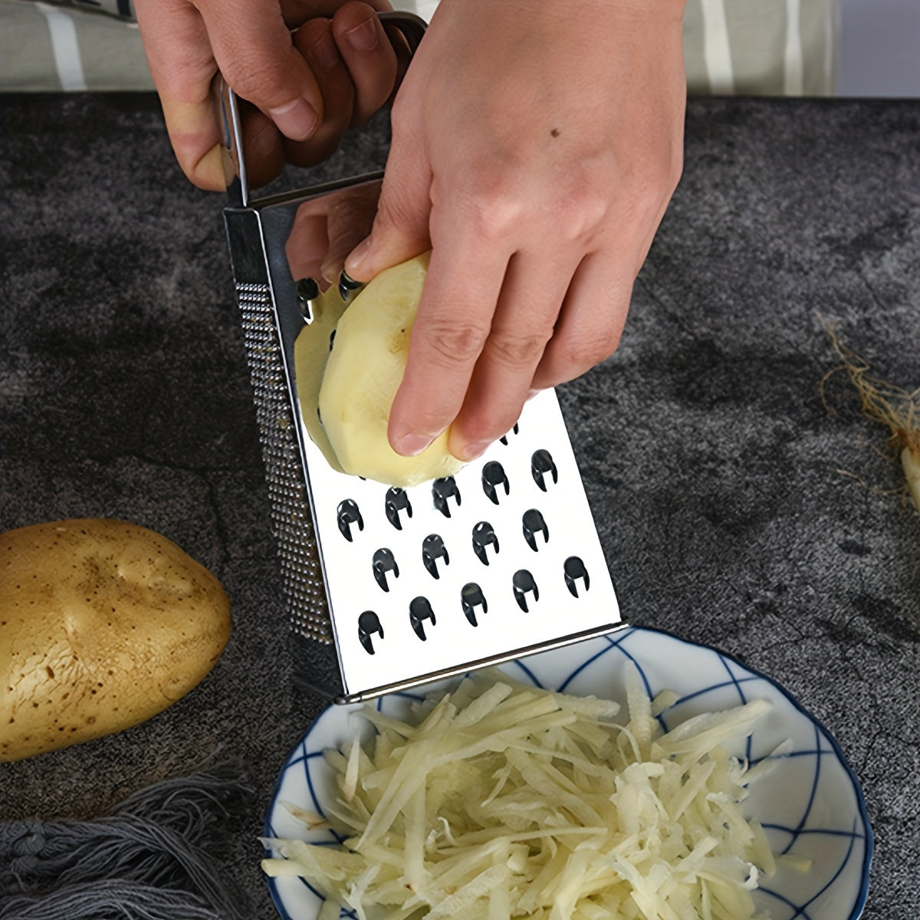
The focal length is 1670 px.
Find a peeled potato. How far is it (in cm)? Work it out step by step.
Pixel: (376, 381)
Endpoints: (376, 480), (382, 272)
Size in the image = sqrt((382 - 376)^2 + (480 - 272)^2) = 208 px
True size ≈ 6.7 cm
Depth = focal length * true size / size in the image = 1670 * 6.7 / 208 = 53.8 cm
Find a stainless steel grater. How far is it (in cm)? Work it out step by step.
Pixel: (390, 538)
Endpoints: (225, 87), (496, 662)
Size in the image = sqrt((496 - 225)^2 + (662 - 87)^2) = 636 px
True size ≈ 22.6 cm
Depth = focal length * true size / size in the image = 1670 * 22.6 / 636 = 59.3 cm
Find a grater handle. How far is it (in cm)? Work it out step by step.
Pixel: (235, 124)
Endpoints: (222, 156), (414, 14)
Size in the image = sqrt((414 - 222)^2 + (156 - 14)^2) = 239 px
True size ≈ 8.2 cm
Depth = focal length * true size / size in the image = 1670 * 8.2 / 239 = 57.3 cm
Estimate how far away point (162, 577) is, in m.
0.624
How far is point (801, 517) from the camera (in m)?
0.714
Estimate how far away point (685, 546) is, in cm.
70.1
